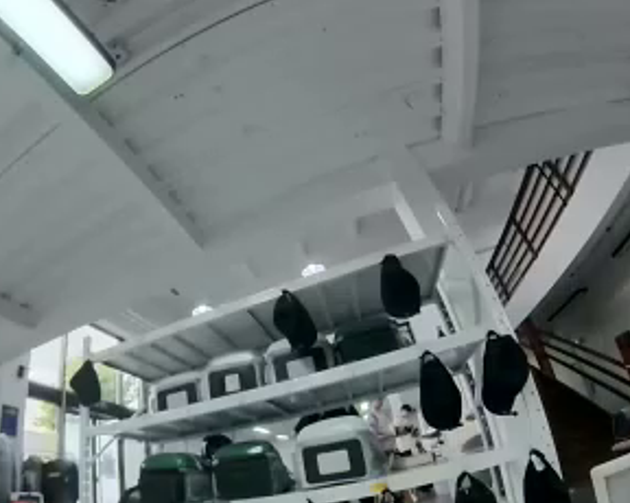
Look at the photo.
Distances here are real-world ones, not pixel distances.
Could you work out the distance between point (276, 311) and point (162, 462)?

That's roughly 87 cm.

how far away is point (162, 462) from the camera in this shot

I'd estimate 115 cm.

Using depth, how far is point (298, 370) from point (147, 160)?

Roughly 154 cm in a straight line.

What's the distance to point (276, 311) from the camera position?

About 131 cm.

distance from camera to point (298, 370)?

135 cm from the camera.

